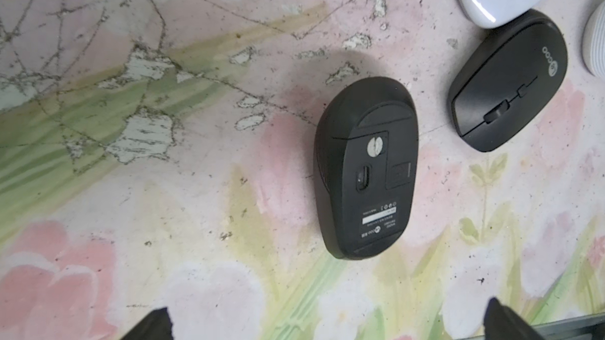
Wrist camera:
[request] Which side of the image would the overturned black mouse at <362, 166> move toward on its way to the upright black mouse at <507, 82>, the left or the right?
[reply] right
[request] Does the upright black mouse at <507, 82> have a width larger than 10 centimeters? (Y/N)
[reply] N
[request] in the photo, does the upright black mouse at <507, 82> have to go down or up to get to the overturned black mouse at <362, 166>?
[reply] down
